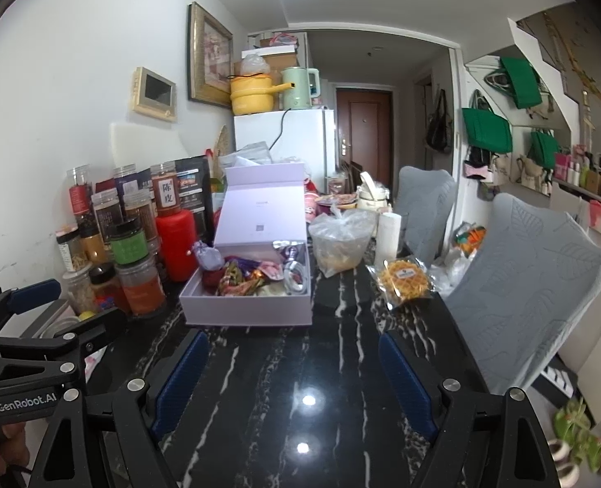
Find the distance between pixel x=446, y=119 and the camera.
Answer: about 183 centimetres
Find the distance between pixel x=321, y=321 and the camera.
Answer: about 41 centimetres
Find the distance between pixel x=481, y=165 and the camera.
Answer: about 156 centimetres
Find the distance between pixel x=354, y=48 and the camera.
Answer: about 195 centimetres
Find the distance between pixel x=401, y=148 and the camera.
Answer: about 346 centimetres
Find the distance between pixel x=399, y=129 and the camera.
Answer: about 343 centimetres
